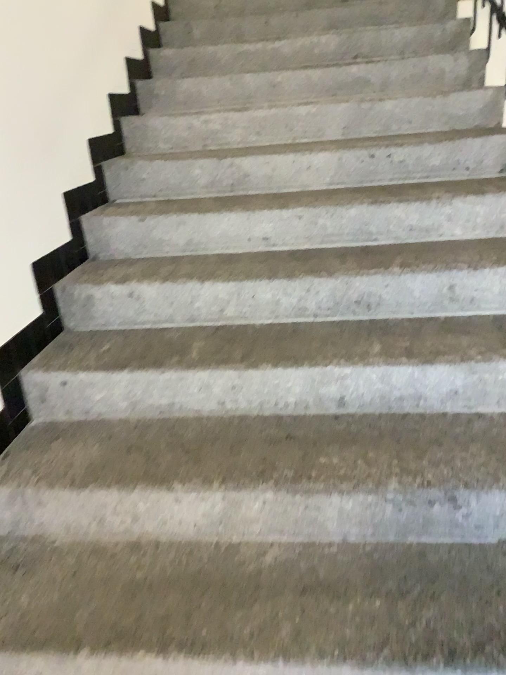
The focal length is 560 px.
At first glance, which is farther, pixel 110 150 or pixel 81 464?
pixel 110 150

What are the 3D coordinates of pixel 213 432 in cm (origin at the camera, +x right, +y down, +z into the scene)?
(-10, 26, 144)

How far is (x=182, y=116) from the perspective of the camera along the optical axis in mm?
2473

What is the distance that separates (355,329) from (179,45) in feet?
7.09

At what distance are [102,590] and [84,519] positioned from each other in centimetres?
22

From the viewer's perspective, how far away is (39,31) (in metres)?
1.71

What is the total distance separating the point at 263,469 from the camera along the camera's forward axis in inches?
50.5

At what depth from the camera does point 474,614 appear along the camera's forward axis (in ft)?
3.51

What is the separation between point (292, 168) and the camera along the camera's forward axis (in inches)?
85.2

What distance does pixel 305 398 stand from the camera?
149cm

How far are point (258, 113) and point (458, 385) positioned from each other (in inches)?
61.4

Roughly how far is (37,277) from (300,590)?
1.12 metres

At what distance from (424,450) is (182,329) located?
0.78 meters

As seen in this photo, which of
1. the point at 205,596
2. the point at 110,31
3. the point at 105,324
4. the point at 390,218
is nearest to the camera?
the point at 205,596

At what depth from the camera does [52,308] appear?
1.74 meters

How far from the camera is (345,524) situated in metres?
1.28

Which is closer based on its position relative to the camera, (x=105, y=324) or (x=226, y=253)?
(x=105, y=324)

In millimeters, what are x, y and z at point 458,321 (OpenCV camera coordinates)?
(581, -24, 1574)

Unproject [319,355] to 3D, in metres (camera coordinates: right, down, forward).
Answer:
(0.18, 0.07, 1.50)

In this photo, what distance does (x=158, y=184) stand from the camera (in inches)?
87.1

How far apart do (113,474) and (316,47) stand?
2418 millimetres

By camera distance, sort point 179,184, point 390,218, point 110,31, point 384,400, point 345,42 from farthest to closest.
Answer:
point 345,42, point 110,31, point 179,184, point 390,218, point 384,400

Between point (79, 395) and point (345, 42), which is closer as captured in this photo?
point (79, 395)
